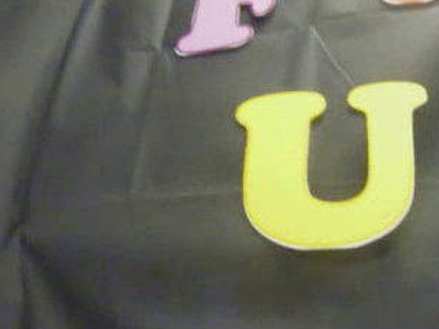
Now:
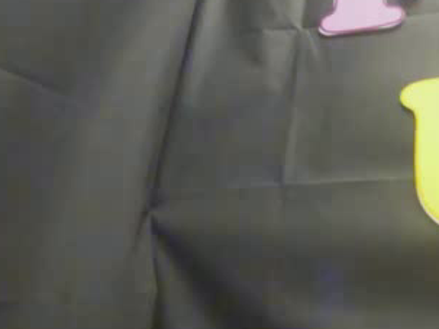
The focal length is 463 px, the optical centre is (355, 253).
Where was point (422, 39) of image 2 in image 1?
[266, 56]
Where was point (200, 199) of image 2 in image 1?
[61, 214]
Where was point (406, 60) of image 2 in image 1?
[248, 77]
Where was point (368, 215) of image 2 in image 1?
[205, 226]
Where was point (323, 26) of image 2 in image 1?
[179, 47]
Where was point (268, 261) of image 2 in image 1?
[116, 272]
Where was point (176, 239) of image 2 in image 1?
[40, 252]
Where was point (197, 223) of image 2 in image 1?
[58, 238]
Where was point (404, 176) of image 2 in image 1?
[236, 189]
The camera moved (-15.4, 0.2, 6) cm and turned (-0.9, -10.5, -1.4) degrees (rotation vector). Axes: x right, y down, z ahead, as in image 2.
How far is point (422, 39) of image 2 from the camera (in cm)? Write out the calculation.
Same point in image 1: (266, 56)
Lens distortion: too large to triangulate
Depth by eye ≈ 86.7 cm
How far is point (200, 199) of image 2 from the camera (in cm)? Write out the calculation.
Same point in image 1: (61, 214)
Lens distortion: too large to triangulate
Depth by eye ≈ 90.6 cm
